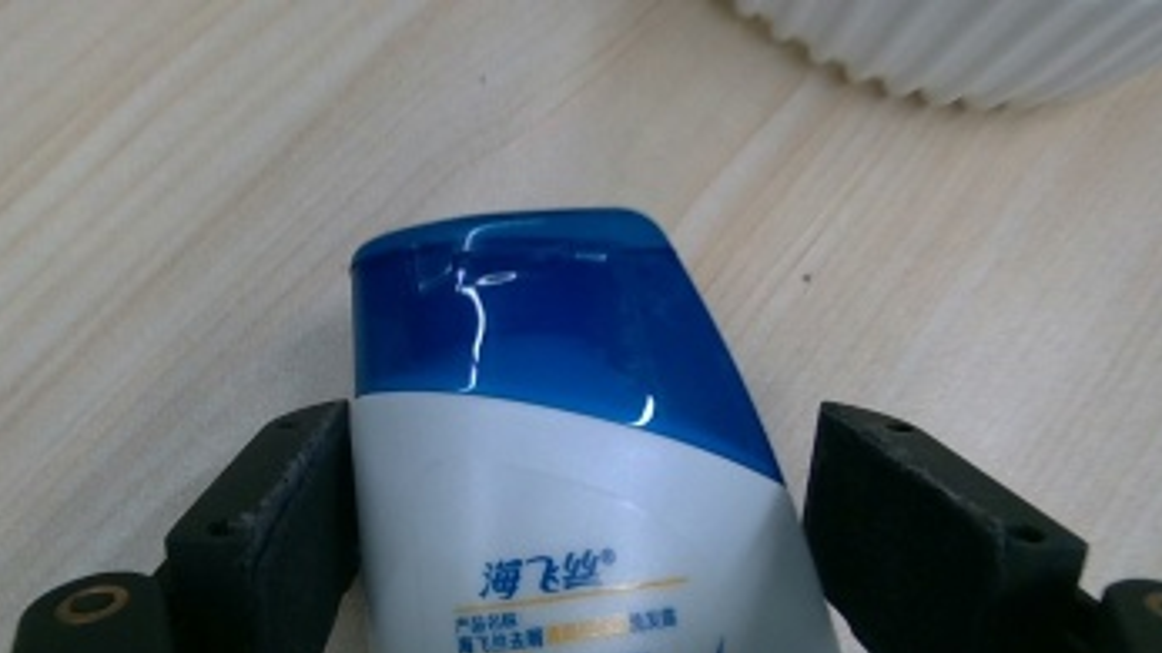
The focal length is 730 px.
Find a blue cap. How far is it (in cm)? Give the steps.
Location: (537, 309)
Edges: (351, 273), (725, 350)
Span in pixels = √((725 - 351)² + (350 - 273)²) = 382 px
Physical span ≈ 4.7 cm
Distance from the camera = focal length × physical span / span in pixels = 730 × 4.7 / 382 = 9.0 cm
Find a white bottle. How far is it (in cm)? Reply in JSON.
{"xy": [604, 651], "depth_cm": 7.5}
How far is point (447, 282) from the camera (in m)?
0.085
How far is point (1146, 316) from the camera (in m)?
0.125
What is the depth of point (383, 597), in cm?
7.2
